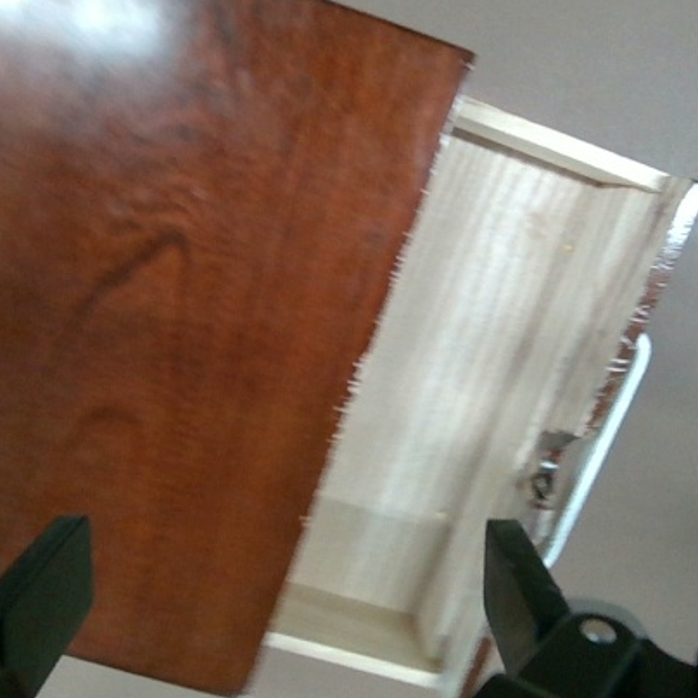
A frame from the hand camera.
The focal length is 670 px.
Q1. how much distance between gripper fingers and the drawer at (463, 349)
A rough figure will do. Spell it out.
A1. twenty-five centimetres

